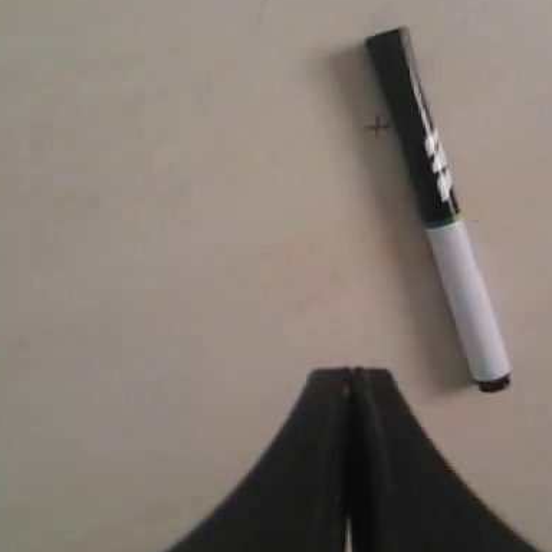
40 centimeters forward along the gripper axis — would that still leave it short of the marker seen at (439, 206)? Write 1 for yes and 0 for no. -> 0
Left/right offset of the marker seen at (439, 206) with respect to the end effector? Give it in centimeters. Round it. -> Right by 3 centimeters.
